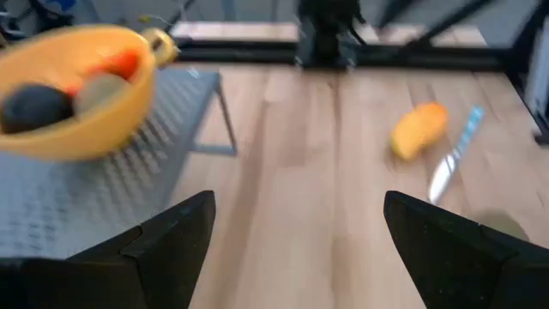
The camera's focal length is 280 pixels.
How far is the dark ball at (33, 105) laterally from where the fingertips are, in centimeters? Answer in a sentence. The arm's lateral step to align the jaws with the dark ball at (33, 105) is 20.9 cm left.
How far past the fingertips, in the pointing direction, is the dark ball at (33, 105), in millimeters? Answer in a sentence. The axial distance from the jaws to the dark ball at (33, 105) is 128 mm.
